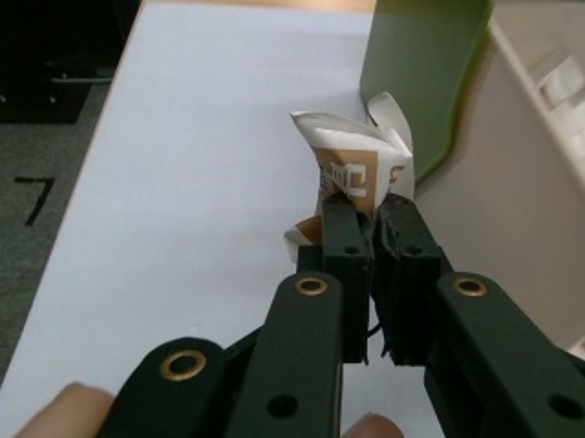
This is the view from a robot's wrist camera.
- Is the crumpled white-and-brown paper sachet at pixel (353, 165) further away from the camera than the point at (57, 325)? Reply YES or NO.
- NO
